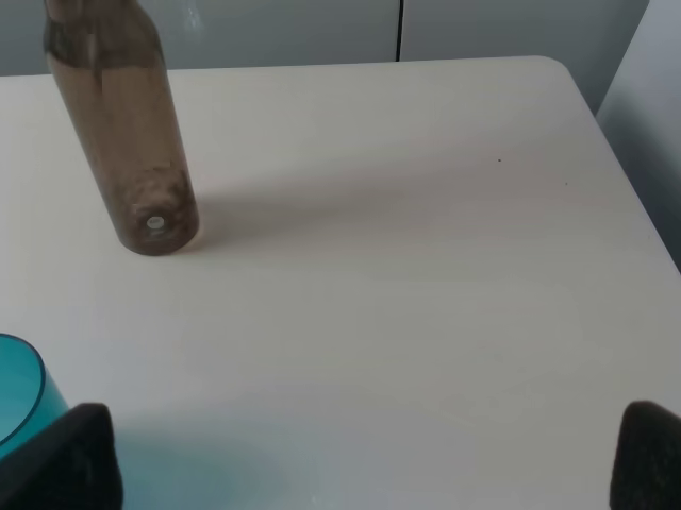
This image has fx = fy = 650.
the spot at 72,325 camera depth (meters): 0.440
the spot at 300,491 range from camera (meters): 0.372
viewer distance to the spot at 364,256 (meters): 0.490
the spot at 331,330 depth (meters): 0.444
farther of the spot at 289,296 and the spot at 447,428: spot at 289,296
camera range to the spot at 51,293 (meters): 0.456
